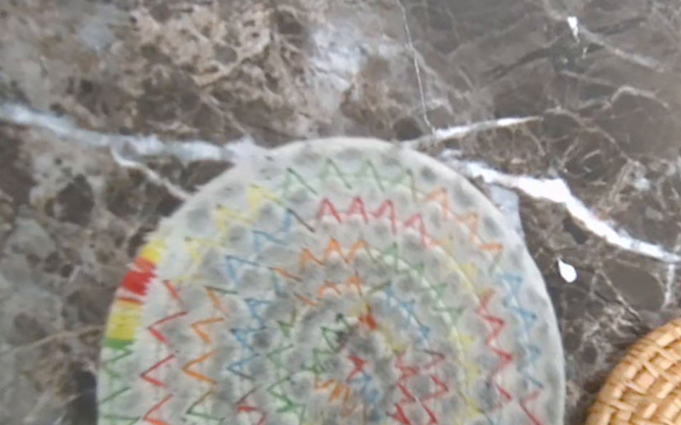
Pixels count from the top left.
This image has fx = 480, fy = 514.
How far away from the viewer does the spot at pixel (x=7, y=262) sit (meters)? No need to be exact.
0.12 m

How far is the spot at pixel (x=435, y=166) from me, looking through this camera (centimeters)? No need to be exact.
13 cm

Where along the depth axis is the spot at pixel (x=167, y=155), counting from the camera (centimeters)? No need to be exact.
13 cm

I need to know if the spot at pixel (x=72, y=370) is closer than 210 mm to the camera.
Yes

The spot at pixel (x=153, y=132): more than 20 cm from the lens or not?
No

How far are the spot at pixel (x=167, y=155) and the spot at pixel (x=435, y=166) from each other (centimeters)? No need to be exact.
7 cm

